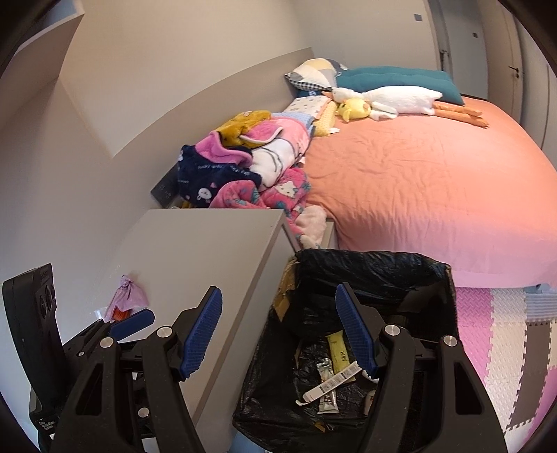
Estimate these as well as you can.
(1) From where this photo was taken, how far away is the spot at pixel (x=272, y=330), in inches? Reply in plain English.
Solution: In camera coordinates, the spot at pixel (x=272, y=330) has a depth of 14.5 inches.
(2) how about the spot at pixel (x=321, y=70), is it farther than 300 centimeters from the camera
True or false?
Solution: False
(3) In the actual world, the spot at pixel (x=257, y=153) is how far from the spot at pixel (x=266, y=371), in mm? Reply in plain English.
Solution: From the spot at pixel (x=257, y=153) to the spot at pixel (x=266, y=371) it is 658 millimeters.
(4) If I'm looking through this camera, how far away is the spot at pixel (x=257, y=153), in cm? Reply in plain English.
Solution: Measured from the camera, the spot at pixel (x=257, y=153) is 71.3 centimeters away.
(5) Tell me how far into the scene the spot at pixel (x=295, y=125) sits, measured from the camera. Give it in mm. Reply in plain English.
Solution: The spot at pixel (x=295, y=125) appears at a camera distance of 871 millimeters.
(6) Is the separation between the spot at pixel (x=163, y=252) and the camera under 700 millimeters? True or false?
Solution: True
